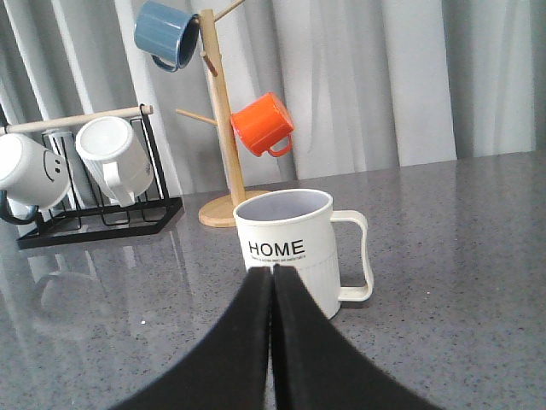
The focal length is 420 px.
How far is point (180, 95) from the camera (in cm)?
77.3
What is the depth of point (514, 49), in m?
0.666
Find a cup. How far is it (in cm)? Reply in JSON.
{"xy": [285, 228], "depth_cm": 31.4}
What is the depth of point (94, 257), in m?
0.574
